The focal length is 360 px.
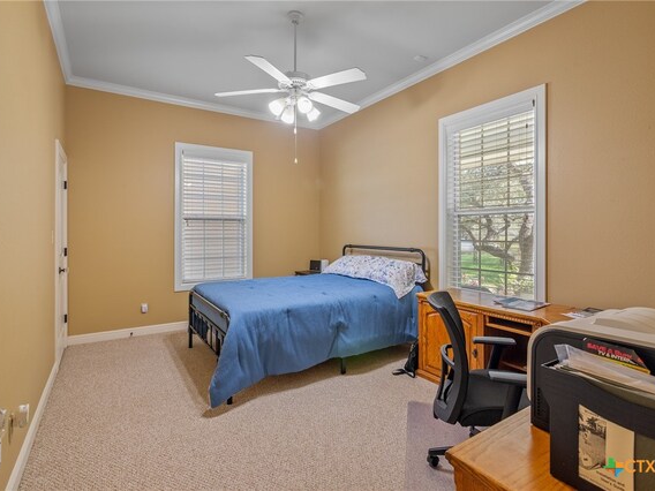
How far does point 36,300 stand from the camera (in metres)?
2.44

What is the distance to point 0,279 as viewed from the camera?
1642 mm

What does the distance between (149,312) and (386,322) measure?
3016 mm

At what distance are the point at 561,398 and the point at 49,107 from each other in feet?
12.5

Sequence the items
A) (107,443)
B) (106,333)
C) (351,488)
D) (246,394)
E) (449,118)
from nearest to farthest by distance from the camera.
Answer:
(351,488) → (107,443) → (246,394) → (449,118) → (106,333)

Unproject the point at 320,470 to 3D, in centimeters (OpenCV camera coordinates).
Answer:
(-4, 126, 202)

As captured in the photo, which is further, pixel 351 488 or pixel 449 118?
pixel 449 118

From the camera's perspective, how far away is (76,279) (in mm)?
4157

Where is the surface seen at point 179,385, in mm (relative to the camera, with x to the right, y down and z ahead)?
(-1270, 1203, 3121)

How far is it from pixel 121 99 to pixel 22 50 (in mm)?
2486

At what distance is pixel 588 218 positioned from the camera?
2.59 meters

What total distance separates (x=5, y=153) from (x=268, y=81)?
2.92 meters

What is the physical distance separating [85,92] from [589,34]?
4.91 meters

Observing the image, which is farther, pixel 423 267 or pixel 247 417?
pixel 423 267

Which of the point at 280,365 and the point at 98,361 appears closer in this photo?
the point at 280,365

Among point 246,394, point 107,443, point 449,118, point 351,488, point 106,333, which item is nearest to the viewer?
point 351,488

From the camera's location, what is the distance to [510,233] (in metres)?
3.16

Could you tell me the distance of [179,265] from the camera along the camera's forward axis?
475 centimetres

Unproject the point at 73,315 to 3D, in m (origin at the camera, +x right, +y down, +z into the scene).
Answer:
(-2.88, 0.79, 4.14)

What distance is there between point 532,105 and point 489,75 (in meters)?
0.54

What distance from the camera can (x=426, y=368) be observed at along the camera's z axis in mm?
3216

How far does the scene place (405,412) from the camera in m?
2.65

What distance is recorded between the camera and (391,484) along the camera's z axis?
1.89 m
